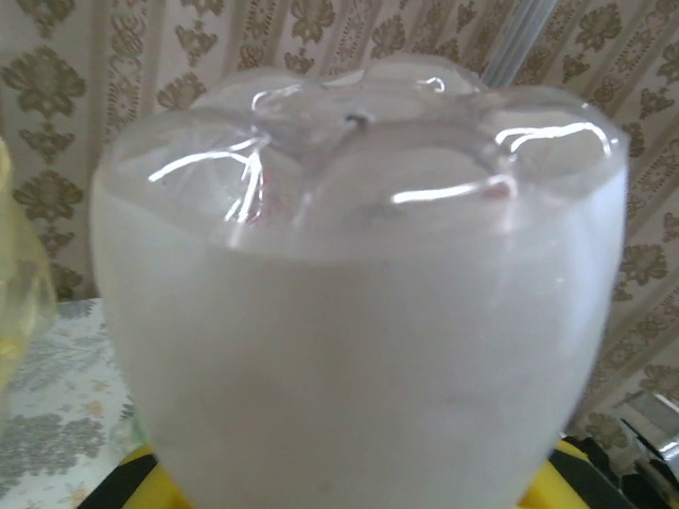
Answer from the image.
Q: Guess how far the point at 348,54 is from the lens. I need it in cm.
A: 59.1 cm
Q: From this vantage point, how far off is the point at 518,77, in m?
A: 0.770 m
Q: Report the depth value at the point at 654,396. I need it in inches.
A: 9.2 in
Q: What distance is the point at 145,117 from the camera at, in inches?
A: 19.2 in
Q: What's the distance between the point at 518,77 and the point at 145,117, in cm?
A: 65.2 cm
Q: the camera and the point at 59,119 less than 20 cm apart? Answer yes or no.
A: no
